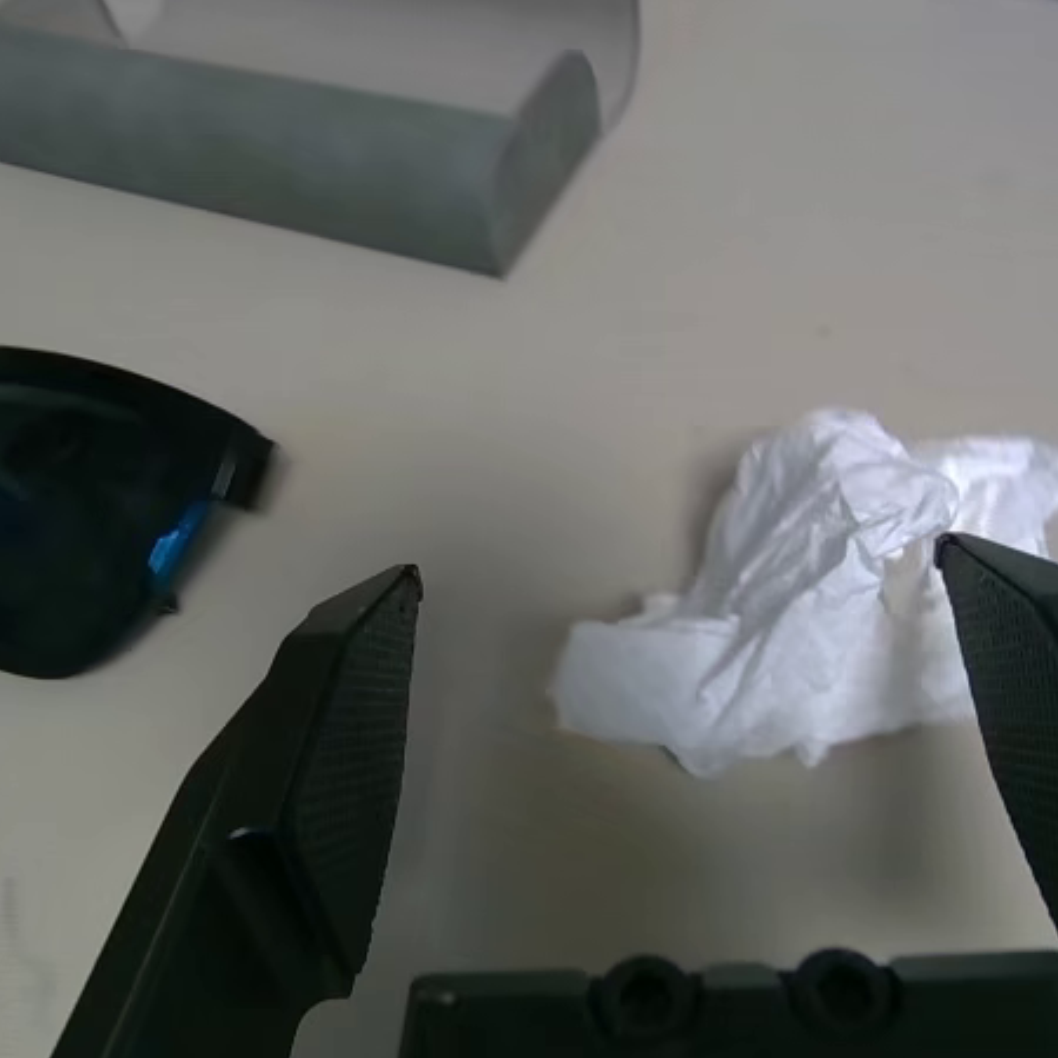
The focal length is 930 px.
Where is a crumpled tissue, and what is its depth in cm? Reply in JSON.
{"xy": [812, 593], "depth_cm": 14.2}
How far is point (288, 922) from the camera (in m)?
0.086
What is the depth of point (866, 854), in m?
0.140
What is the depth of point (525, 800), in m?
0.144
